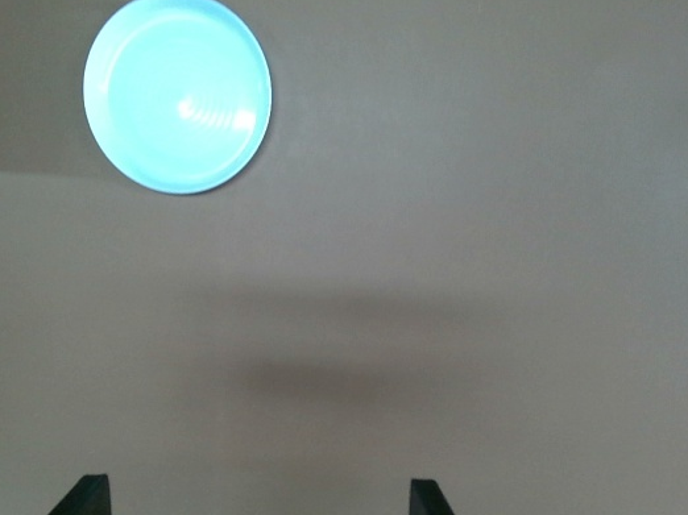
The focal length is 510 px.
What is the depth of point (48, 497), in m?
0.609
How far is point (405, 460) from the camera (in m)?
0.581
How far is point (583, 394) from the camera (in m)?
0.557
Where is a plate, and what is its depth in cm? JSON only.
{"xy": [177, 70], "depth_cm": 50.4}
